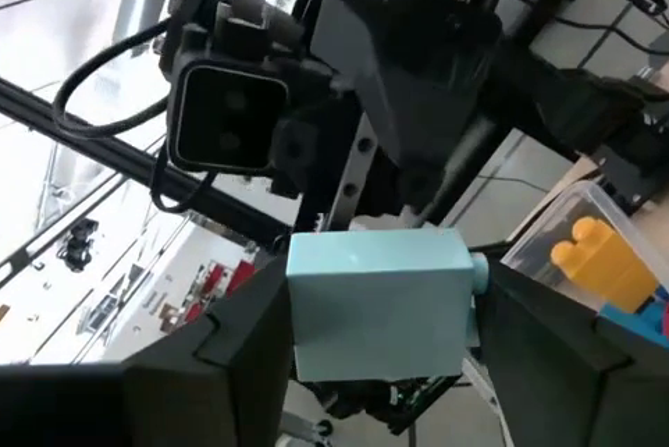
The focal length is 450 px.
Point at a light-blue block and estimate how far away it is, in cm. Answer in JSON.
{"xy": [381, 284], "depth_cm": 9.4}
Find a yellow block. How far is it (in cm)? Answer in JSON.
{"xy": [598, 261], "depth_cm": 43.9}
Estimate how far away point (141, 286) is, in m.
4.750
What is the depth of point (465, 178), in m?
1.052
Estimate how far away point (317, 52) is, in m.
0.152
